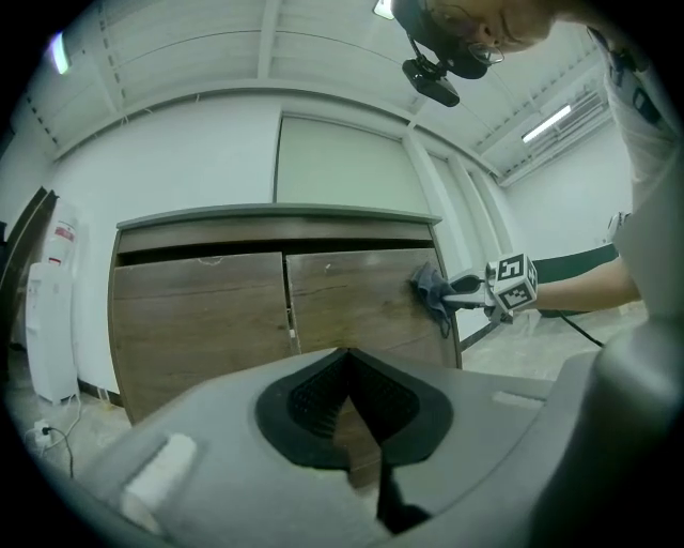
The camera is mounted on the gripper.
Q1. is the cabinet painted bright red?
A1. no, it's brown wood

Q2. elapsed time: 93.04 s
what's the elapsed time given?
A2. 93.04 s

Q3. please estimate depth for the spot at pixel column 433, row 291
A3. About 0.32 m.

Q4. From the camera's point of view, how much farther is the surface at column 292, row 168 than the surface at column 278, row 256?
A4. About 0.88 m.

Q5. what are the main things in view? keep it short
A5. wooden cabinet, dark cloth, gripper, person, water dispenser

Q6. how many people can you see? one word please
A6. one

